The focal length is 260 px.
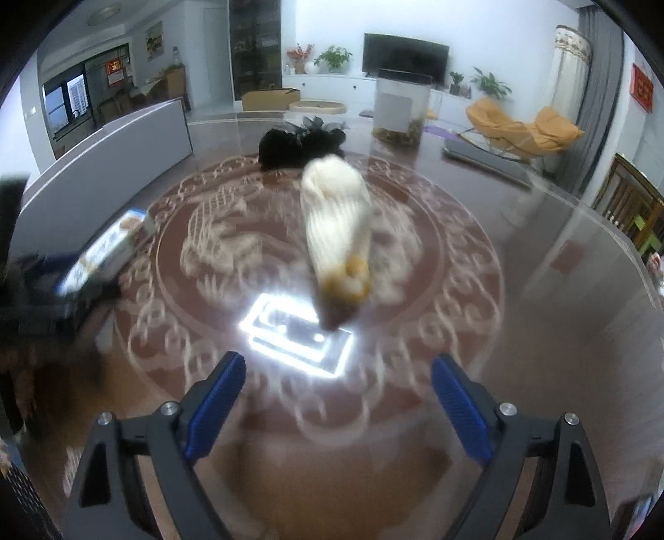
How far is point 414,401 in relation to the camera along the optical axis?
4.91 inches

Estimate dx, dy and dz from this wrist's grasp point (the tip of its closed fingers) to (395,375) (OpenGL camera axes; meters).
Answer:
(0.031, -0.013, -0.005)

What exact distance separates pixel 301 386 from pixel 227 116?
0.650 meters

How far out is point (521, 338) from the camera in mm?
147

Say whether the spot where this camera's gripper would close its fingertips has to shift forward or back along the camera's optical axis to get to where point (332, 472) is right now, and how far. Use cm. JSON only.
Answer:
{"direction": "back", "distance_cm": 2.8}

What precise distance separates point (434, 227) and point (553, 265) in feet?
0.473

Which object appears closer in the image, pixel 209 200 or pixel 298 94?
pixel 209 200

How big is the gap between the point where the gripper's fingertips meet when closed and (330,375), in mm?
14

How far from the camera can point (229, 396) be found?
0.297 ft

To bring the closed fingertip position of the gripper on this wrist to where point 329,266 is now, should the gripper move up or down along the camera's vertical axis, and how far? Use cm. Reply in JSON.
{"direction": "up", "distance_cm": 4.7}

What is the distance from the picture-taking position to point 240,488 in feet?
0.299

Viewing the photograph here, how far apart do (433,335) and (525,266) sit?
134 millimetres

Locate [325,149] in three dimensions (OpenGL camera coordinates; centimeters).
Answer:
(-1.3, 15.6, -26.3)

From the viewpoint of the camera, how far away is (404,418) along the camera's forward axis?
0.389 ft

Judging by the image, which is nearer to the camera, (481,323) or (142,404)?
(142,404)

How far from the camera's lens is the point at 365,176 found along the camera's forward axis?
27.0 centimetres

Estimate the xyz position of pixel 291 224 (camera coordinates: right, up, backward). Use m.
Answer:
(-0.038, 0.053, -0.212)

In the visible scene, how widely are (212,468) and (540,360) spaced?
0.720 feet

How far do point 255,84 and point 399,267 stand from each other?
3592 millimetres

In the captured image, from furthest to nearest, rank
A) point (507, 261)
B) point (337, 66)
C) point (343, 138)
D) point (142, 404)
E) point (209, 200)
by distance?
point (337, 66) → point (343, 138) → point (209, 200) → point (507, 261) → point (142, 404)

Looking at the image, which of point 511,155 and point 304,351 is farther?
point 511,155

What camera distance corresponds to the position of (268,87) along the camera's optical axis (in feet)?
7.892

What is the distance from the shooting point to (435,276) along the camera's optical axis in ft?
0.592

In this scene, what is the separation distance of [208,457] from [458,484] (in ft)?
0.433

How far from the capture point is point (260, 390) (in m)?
0.126

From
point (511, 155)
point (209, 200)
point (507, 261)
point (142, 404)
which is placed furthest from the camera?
point (511, 155)

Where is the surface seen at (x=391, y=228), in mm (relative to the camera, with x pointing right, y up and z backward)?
(47, 49, -212)
